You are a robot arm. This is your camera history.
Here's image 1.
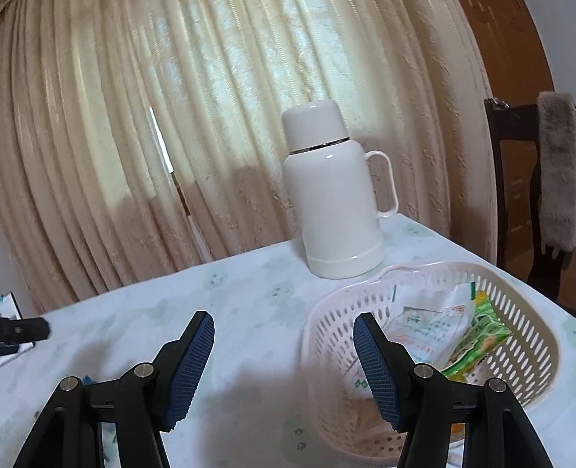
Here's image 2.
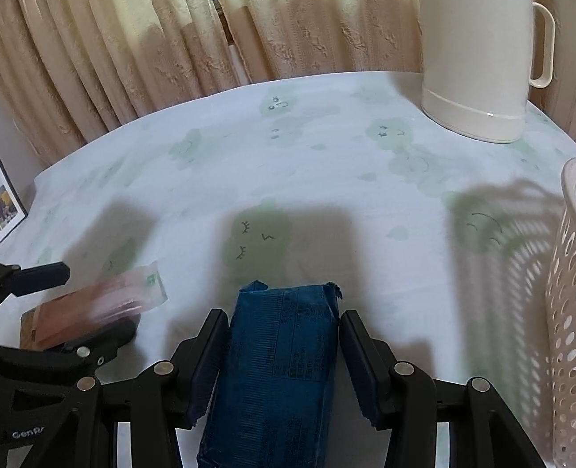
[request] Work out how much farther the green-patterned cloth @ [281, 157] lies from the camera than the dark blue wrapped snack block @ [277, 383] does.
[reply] About 5.6 inches
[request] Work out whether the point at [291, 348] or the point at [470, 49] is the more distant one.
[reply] The point at [470, 49]
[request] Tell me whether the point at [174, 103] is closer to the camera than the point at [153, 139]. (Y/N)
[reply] N
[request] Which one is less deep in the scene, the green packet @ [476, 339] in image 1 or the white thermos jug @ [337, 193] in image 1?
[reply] The green packet
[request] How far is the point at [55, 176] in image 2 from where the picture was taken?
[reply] About 14.8 inches
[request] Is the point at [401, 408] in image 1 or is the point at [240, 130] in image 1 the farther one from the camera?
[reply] The point at [240, 130] in image 1
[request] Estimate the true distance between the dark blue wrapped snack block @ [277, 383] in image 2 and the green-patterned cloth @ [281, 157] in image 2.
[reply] About 7.3 inches
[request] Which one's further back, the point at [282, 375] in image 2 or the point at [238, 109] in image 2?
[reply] The point at [238, 109] in image 2
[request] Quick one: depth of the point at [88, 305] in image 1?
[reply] About 18.6 inches
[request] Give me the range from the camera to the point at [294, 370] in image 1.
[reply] About 9.6 inches
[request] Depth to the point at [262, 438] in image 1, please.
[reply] About 6.9 inches
